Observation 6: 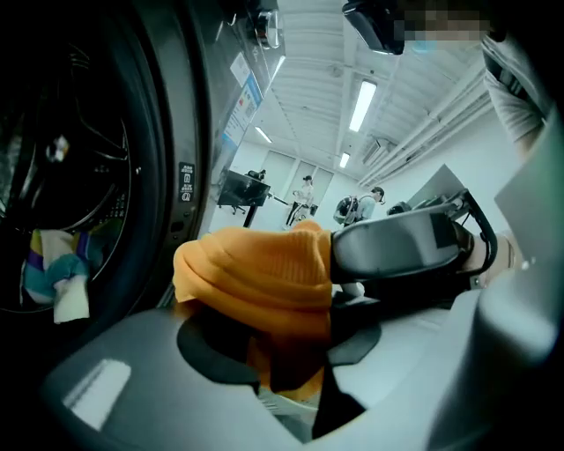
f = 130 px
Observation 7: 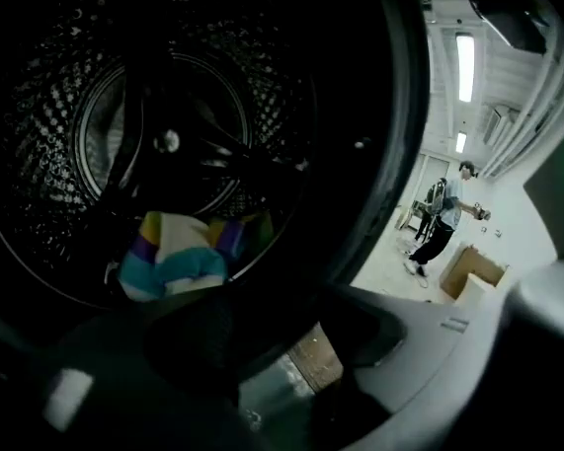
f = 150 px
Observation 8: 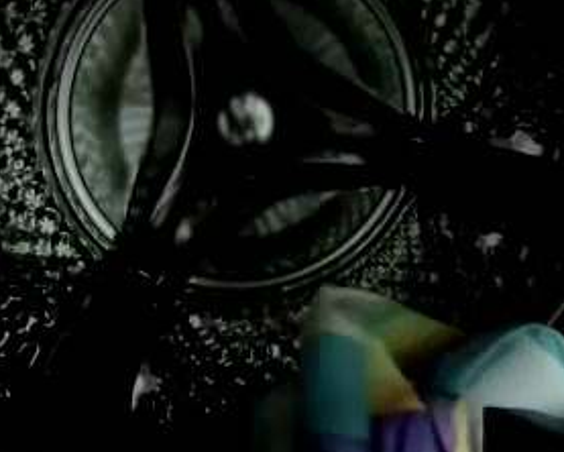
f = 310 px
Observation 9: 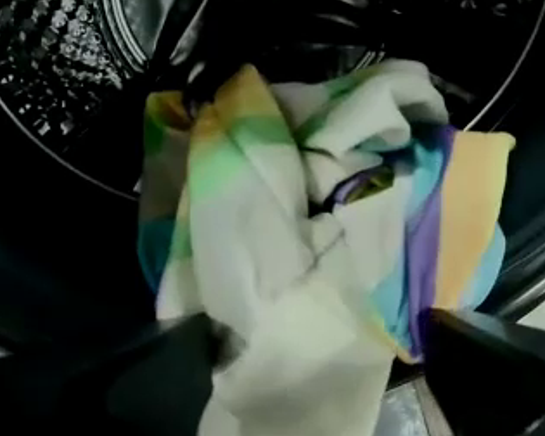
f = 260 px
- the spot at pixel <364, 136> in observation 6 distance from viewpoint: 2.5 meters.
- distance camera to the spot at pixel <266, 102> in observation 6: 2.7 meters.
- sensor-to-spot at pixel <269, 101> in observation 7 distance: 0.3 meters.
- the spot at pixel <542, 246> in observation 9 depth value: 0.1 meters.
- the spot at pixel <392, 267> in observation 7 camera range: 1.6 meters.
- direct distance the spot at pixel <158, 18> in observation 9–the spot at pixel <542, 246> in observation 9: 0.5 meters.
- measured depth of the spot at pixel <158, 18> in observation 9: 0.3 meters.
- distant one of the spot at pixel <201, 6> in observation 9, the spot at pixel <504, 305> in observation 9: The spot at pixel <201, 6> in observation 9.
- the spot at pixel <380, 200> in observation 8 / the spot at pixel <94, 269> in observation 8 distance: 0.4 meters.
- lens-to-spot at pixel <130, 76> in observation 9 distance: 0.4 meters.
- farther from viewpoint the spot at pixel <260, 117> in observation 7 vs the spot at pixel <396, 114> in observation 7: The spot at pixel <260, 117> in observation 7.
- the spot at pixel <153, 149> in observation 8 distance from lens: 0.4 meters.
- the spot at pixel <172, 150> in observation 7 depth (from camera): 0.3 meters.
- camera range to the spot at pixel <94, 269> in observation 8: 0.4 meters.
